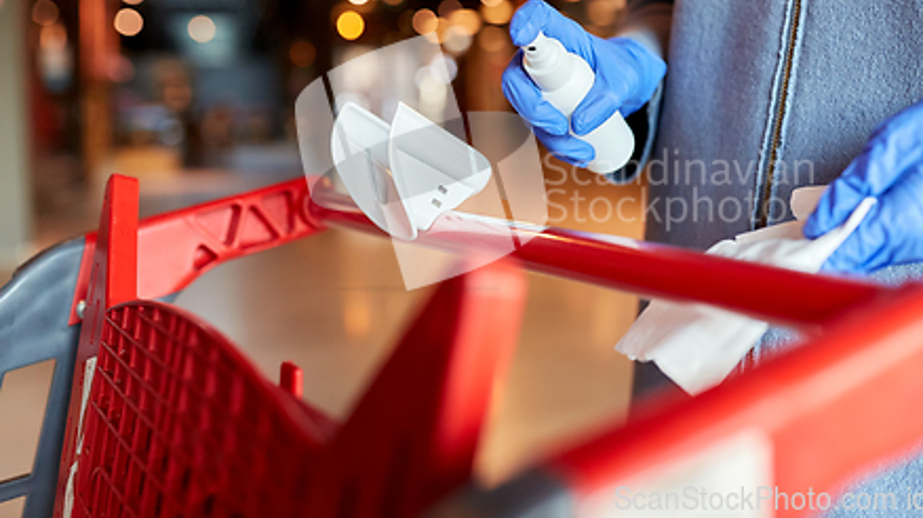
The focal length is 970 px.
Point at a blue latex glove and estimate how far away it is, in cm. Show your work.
Position in the image: (605, 91)
Edge pixels: (515, 57), (645, 102)
Apparent size = sqrt((645 - 515)**2 + (102 - 57)**2) = 138 px
Physical size ~ 10.8 cm
Distance from the camera = focal length * physical size / apparent size = 970 * 10.8 / 138 = 75.9 cm
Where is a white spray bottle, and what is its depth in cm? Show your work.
Position in the image: (570, 93)
Edge pixels: (534, 41), (622, 165)
Apparent size = sqrt((622 - 534)**2 + (165 - 41)**2) = 152 px
Physical size ~ 11.4 cm
Distance from the camera = focal length * physical size / apparent size = 970 * 11.4 / 152 = 72.8 cm
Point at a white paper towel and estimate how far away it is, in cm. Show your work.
Position in the image: (719, 329)
Edge pixels: (658, 365), (873, 198)
Apparent size = sqrt((873 - 658)**2 + (365 - 198)**2) = 272 px
Physical size ~ 14.9 cm
Distance from the camera = focal length * physical size / apparent size = 970 * 14.9 / 272 = 53.1 cm
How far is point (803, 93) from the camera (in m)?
0.765
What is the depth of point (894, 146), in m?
0.583
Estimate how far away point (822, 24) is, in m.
0.757
